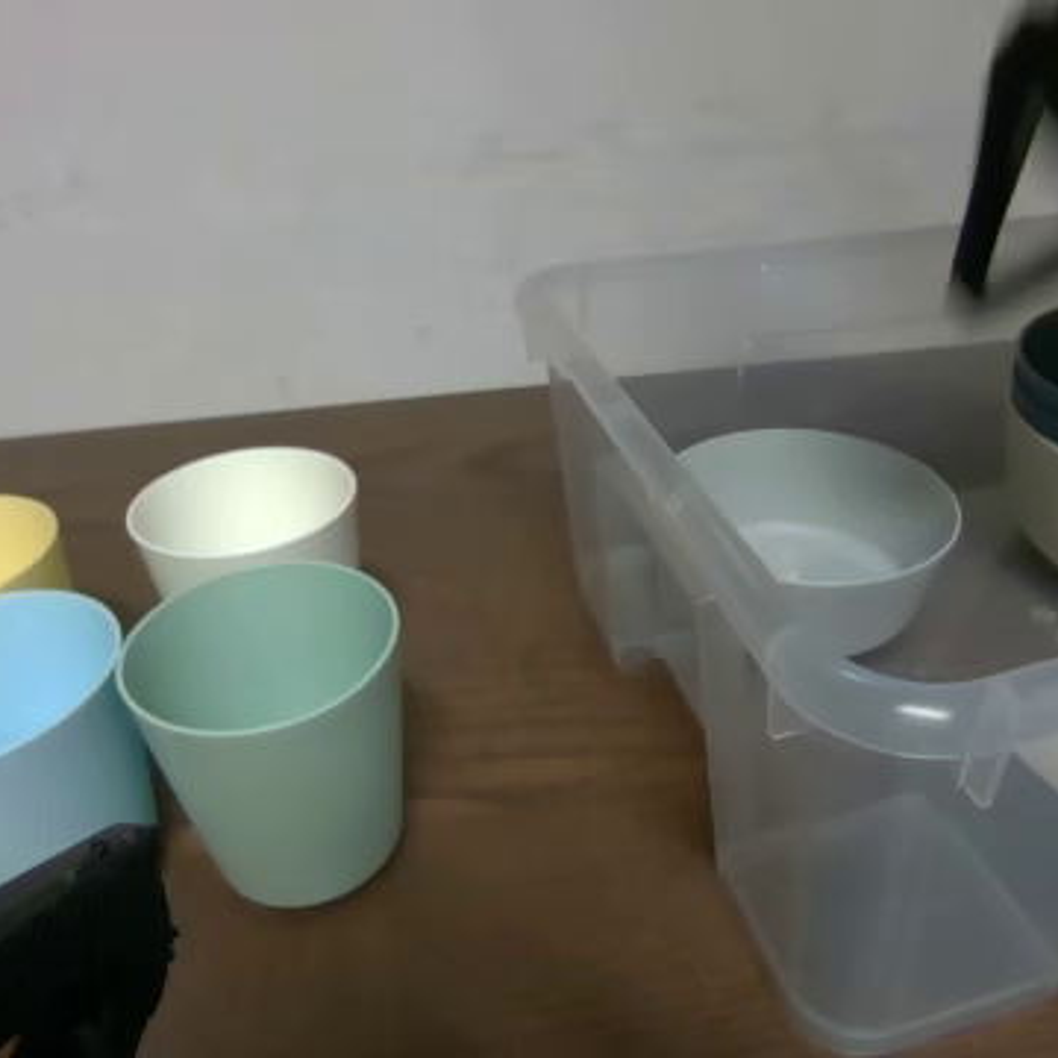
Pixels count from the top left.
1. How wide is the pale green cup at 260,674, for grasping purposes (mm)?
The pale green cup at 260,674: about 66 millimetres.
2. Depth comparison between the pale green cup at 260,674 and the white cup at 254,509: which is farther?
The farther one is the white cup.
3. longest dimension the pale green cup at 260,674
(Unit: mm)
101 millimetres, roughly.
